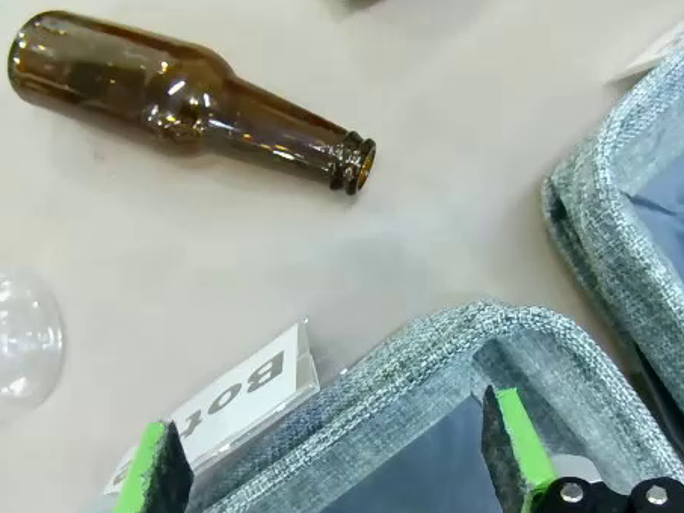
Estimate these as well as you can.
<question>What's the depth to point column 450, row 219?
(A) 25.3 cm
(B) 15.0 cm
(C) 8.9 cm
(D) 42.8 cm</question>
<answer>(A) 25.3 cm</answer>
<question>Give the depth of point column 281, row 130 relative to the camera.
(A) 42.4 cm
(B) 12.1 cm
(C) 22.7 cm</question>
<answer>(C) 22.7 cm</answer>
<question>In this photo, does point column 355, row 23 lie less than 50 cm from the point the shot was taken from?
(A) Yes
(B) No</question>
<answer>(A) Yes</answer>
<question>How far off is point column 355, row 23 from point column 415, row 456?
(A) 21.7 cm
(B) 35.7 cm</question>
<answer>(A) 21.7 cm</answer>
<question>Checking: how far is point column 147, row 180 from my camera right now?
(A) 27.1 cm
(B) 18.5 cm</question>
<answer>(A) 27.1 cm</answer>
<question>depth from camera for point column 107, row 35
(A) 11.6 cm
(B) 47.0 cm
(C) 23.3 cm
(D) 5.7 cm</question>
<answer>(C) 23.3 cm</answer>
